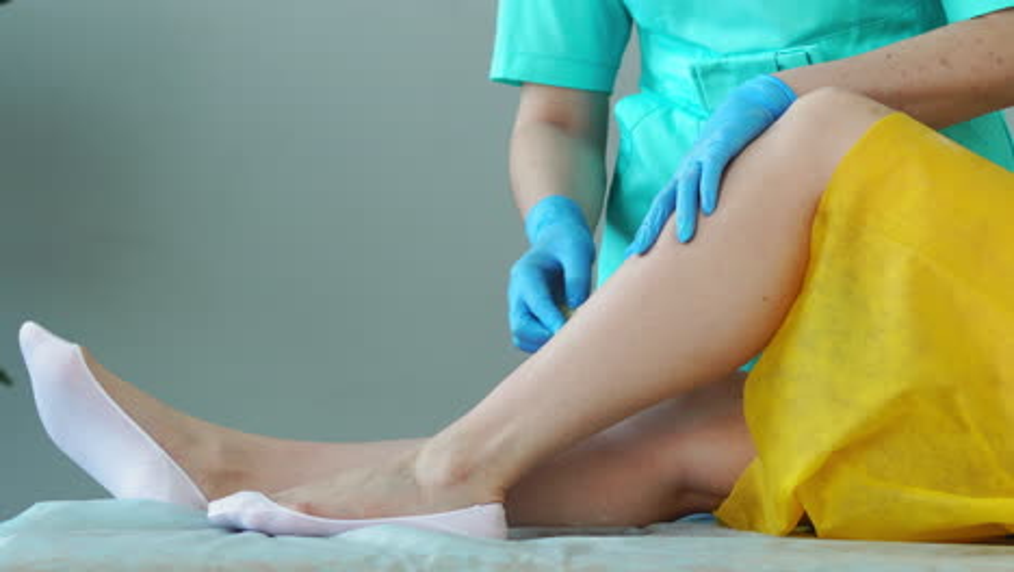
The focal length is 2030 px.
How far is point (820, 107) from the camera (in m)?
1.452
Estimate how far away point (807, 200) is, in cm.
143.3
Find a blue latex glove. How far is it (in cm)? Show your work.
Position in the image: (713, 159)
Opposite edges: (629, 254), (776, 79)
Size in pixels = sqrt((776 - 629)^2 + (254 - 79)^2) = 229 px
Physical size ≈ 16.8 cm
Distance from the camera = focal length * physical size / size in pixels = 2030 * 16.8 / 229 = 148.9 cm
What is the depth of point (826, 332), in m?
1.441
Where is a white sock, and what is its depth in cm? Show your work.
Position in the image: (319, 527)
Opposite edges: (209, 514), (505, 525)
Size in pixels = sqrt((505 - 209)^2 + (525 - 514)^2) = 296 px
Physical size ≈ 21.4 cm
Distance from the camera = focal length * physical size / size in pixels = 2030 * 21.4 / 296 = 146.8 cm
